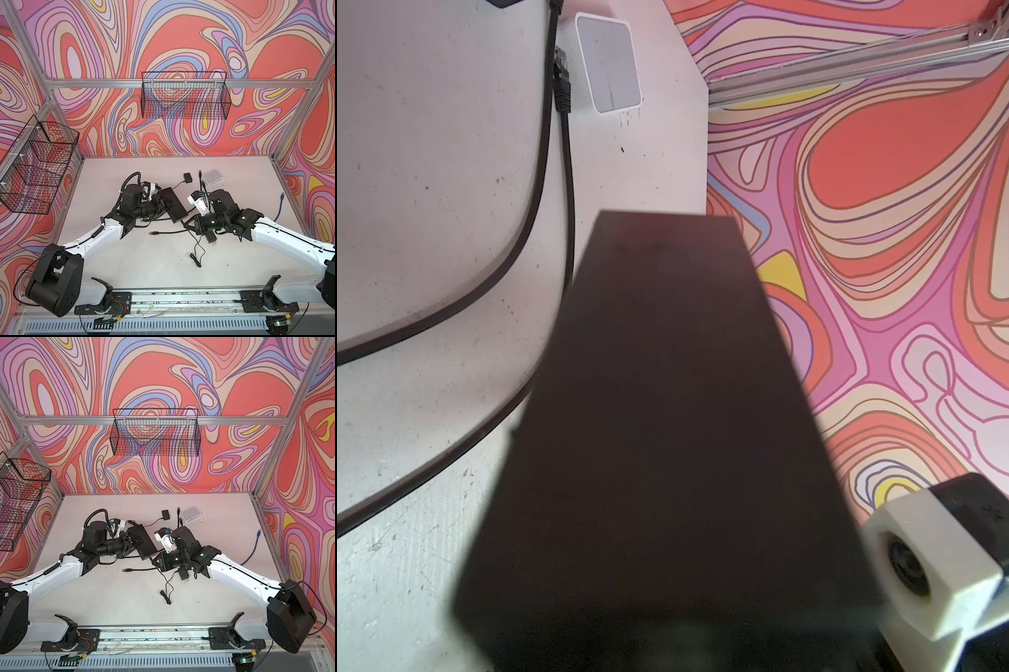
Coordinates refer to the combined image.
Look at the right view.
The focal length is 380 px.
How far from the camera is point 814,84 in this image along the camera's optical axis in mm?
683

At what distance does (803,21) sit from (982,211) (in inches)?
15.48

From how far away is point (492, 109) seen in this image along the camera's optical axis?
24.7 cm

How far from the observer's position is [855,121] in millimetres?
665

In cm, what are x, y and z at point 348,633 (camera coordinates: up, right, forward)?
(-13.8, -16.1, 18.3)

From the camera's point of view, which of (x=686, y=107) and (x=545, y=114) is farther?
(x=686, y=107)

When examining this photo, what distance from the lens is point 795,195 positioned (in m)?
0.70

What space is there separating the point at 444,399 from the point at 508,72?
0.21 meters

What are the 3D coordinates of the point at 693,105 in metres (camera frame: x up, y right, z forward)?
(0.355, 0.033, 0.616)

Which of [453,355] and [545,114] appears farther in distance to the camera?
[545,114]

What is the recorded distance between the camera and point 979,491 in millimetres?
140

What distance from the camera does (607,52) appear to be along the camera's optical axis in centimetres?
33.3

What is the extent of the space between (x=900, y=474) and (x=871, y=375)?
16.2 centimetres

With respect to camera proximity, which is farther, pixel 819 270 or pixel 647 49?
pixel 819 270

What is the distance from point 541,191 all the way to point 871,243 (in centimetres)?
58.1

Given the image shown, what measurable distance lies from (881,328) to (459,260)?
0.65 metres

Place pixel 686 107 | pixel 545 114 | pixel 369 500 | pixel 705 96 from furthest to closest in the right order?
1. pixel 705 96
2. pixel 686 107
3. pixel 545 114
4. pixel 369 500

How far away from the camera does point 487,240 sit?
24.7 cm

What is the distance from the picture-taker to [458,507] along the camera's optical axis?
0.775 ft

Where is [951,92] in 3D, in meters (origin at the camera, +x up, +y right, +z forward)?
(0.366, 0.447, 0.612)

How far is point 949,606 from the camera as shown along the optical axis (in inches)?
4.77

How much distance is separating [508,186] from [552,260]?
0.210 feet

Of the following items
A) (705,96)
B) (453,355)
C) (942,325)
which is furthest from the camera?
(705,96)
